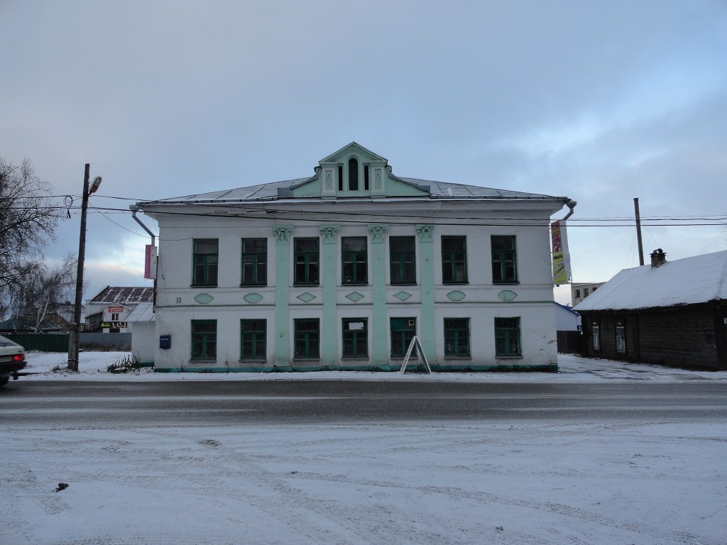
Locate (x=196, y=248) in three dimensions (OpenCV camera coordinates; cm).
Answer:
(-741, -108, 1961)

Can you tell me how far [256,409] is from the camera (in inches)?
377

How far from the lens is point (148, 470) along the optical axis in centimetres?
555

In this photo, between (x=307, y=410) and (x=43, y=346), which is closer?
(x=307, y=410)

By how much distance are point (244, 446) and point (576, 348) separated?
27244mm

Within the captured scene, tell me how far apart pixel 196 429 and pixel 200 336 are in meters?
12.2

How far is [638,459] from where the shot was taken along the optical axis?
19.5 feet

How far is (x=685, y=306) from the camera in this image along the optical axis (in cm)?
1938

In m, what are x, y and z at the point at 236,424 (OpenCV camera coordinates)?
(-2.34, 2.78, 8.13)

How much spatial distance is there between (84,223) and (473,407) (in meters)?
17.9

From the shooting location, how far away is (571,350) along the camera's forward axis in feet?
95.9

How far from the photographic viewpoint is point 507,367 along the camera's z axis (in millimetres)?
18688

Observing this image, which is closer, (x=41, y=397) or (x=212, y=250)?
(x=41, y=397)

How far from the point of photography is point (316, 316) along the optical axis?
19031 millimetres

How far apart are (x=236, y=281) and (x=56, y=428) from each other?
1169 cm

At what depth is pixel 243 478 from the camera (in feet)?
17.4

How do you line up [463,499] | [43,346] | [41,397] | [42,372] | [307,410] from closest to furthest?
[463,499] < [307,410] < [41,397] < [42,372] < [43,346]

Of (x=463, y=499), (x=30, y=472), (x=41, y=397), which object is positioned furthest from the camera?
(x=41, y=397)

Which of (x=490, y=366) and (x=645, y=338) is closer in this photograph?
(x=490, y=366)

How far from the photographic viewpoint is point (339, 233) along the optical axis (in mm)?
19438

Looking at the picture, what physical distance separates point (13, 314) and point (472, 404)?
225ft

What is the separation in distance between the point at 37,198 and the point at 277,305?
13.8 meters

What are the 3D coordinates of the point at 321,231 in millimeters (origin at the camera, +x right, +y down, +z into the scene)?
(-1815, -1784, 19344)
